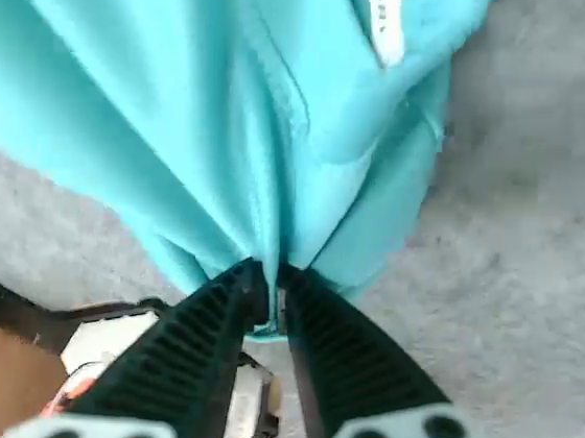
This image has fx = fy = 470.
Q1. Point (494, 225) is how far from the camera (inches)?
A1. 6.0 in.

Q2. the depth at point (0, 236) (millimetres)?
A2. 210 mm.

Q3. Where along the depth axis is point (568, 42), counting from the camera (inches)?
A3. 4.4 in.

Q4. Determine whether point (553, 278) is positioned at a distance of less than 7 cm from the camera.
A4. No.

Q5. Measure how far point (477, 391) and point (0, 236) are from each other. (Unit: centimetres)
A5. 22.4 cm.

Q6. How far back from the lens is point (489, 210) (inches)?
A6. 5.8 in.

